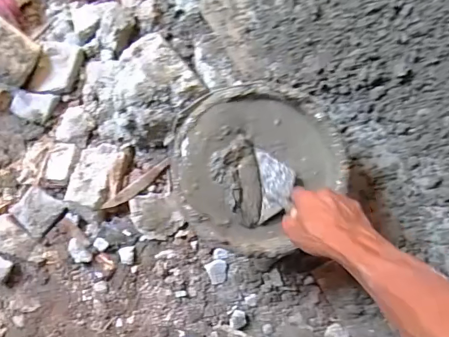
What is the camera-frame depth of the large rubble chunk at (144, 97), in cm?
74.3
